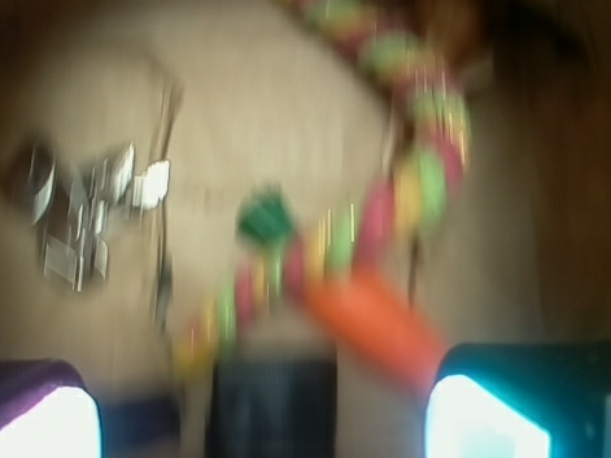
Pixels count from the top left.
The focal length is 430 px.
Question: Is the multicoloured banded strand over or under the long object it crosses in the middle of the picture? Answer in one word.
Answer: Over

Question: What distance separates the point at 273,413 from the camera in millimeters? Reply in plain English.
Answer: The z-distance from the camera to the point at 273,413 is 161 millimetres.

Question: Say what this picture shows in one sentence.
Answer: It is a motion-blurred gripper-camera view of a colourful banded strand lying across an orange, carrot-like object on a pale brown surface, with shiny silvery pieces nearby.

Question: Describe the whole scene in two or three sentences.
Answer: A blurry view looks onto a pale brown surface with a curving strand banded in pink, green and yellow. Under the strand is an orange, carrot-like object with a green end, and shiny metallic-looking pieces sit to the left. Two dark gripper fingers with bright, glowing-looking patches show at the bottom corners, with a dark squarish shape between them.

